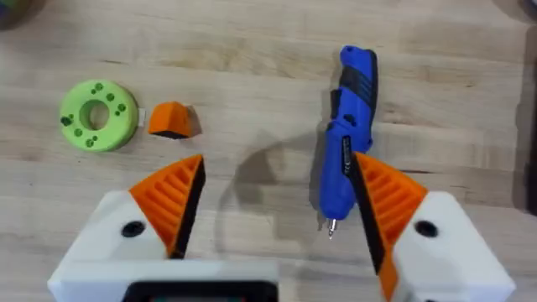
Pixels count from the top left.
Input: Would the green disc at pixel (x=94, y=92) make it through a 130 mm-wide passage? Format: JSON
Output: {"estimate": true}
